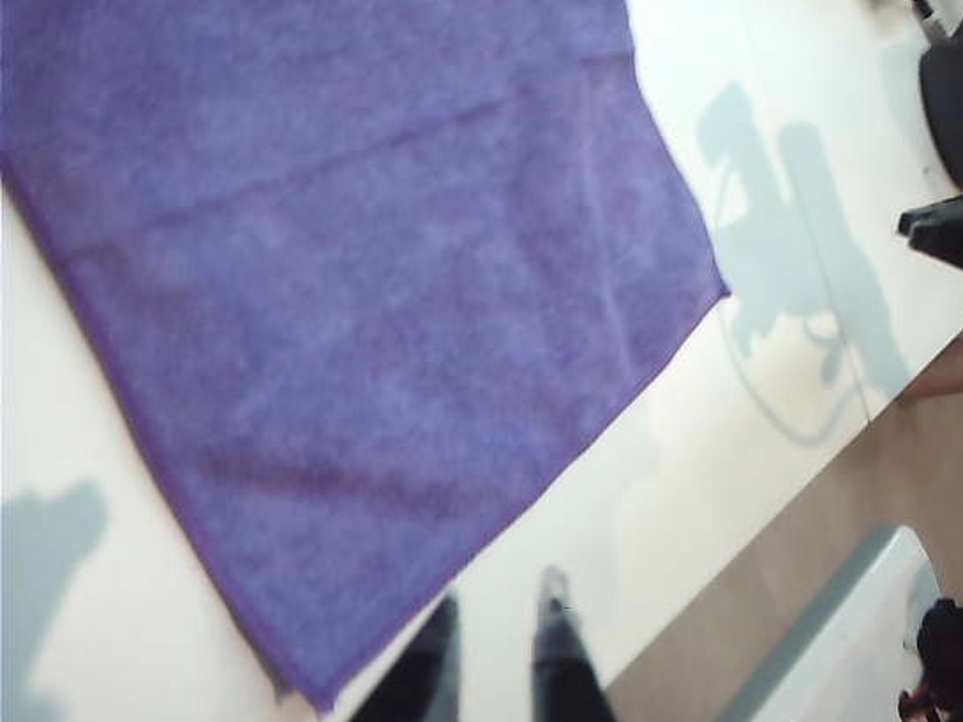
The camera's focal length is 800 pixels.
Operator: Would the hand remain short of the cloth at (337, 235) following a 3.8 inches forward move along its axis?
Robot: Yes.
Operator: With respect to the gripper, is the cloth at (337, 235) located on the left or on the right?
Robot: Left.
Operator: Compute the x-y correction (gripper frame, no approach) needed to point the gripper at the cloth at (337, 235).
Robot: Left 2.8 inches / down 1.1 inches.
